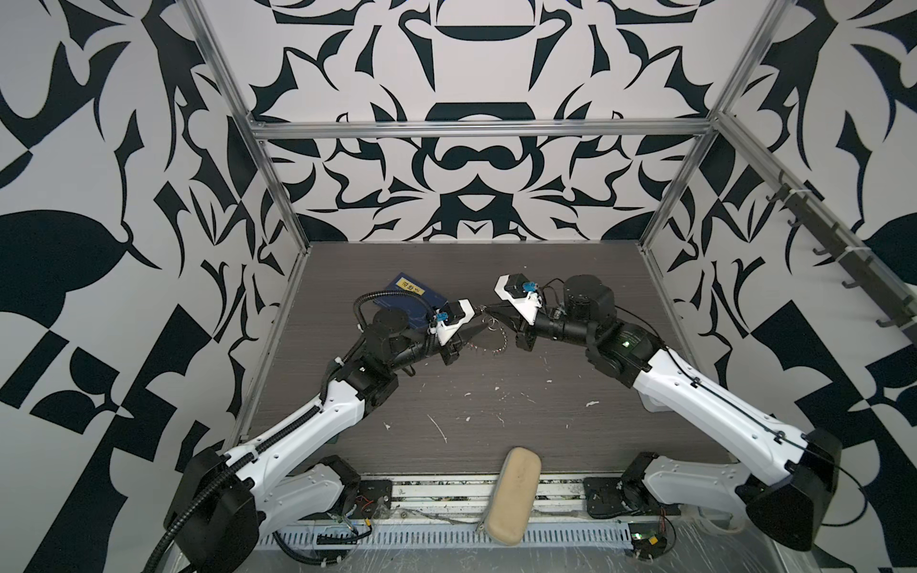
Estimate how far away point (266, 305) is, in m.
1.06
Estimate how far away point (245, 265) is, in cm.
95.5
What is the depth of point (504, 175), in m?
1.08
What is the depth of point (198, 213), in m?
0.78
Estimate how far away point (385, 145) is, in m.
1.00
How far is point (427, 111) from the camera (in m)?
0.93
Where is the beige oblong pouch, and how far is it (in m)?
(520, 470), 0.753 m
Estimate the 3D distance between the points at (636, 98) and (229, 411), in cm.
127.0
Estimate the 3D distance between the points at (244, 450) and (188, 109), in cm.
71.3
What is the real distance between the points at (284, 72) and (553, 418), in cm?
103.4
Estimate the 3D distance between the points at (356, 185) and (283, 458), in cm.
83.8
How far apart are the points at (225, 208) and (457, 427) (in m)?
0.76
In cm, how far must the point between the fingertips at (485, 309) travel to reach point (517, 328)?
7.4
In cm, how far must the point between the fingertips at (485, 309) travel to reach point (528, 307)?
9.8
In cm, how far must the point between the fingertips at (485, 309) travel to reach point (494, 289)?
10.6
